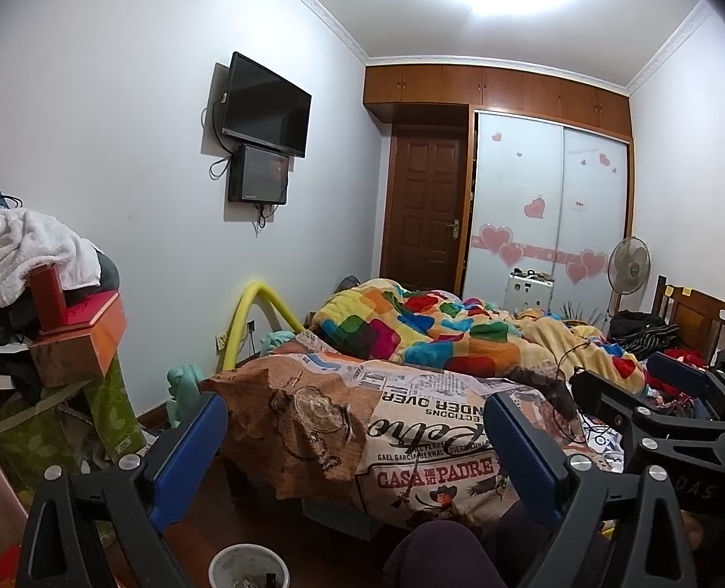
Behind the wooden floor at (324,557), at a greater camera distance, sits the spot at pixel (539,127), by 144.6cm.
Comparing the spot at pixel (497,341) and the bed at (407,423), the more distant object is the spot at pixel (497,341).
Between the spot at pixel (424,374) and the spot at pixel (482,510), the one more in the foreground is the spot at pixel (482,510).
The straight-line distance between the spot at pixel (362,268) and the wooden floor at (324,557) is 277.5cm.
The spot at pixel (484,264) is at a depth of 253.5cm.
